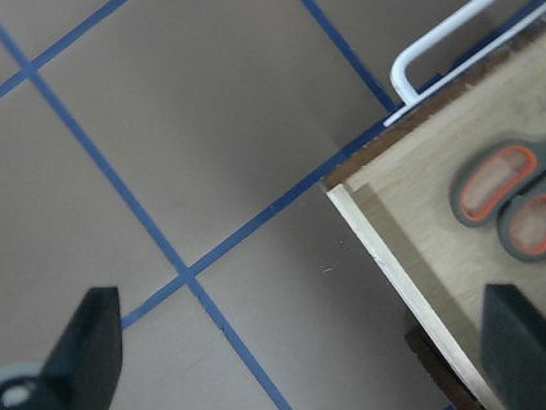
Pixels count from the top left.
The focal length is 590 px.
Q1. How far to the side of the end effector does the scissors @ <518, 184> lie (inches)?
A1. 6.7 right

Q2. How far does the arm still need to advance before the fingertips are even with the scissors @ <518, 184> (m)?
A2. 0.249

